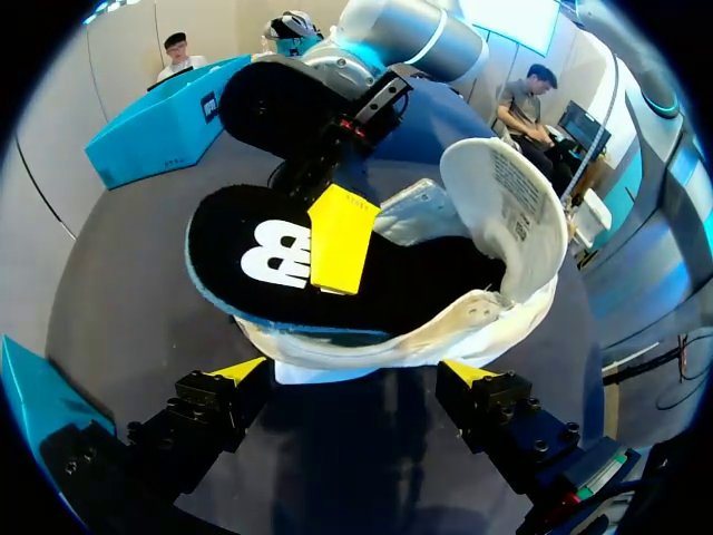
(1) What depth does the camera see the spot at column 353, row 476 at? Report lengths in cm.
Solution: 14 cm.
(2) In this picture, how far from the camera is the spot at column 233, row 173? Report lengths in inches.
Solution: 12 in.
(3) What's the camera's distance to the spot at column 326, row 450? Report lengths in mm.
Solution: 147 mm.
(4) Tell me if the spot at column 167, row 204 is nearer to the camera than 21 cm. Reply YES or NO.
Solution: NO.
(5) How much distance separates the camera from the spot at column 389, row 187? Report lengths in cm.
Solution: 29 cm.
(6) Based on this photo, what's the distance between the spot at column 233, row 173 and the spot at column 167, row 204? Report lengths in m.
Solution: 0.12 m.
